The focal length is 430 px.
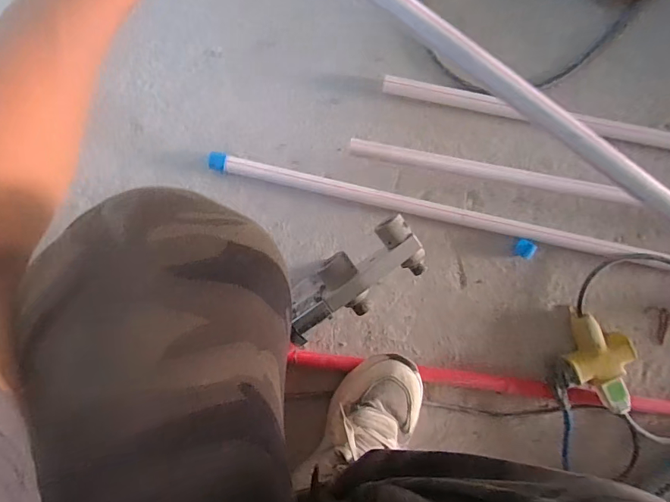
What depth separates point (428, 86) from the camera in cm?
49.9

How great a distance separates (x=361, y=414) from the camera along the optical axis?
20.79 inches

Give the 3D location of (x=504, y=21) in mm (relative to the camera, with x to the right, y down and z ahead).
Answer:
(215, -291, 547)

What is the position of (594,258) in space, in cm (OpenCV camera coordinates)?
(34.1, 1.0, 56.2)

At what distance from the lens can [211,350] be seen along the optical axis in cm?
20.0

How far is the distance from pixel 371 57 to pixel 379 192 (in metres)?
0.164

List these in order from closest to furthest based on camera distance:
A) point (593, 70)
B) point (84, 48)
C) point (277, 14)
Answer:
1. point (84, 48)
2. point (277, 14)
3. point (593, 70)

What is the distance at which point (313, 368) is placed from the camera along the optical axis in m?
0.571

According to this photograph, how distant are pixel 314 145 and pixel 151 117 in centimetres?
20.2

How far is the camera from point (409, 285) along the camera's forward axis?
57.5cm

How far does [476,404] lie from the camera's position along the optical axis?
0.604 m

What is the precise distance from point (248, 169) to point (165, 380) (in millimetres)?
378

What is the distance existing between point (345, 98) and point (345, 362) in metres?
0.339

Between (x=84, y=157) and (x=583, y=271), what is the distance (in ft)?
2.161

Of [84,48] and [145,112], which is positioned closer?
[84,48]

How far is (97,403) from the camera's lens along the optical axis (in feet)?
0.637

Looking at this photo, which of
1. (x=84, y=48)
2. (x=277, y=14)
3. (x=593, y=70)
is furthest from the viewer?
(x=593, y=70)

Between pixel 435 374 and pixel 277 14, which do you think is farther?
pixel 435 374

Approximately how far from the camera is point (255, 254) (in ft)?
0.732

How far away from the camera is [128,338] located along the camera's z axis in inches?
7.53

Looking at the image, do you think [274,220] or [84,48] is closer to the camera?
[84,48]

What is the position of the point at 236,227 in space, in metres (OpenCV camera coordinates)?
(-0.051, -0.012, 0.225)

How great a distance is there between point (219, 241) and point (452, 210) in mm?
393
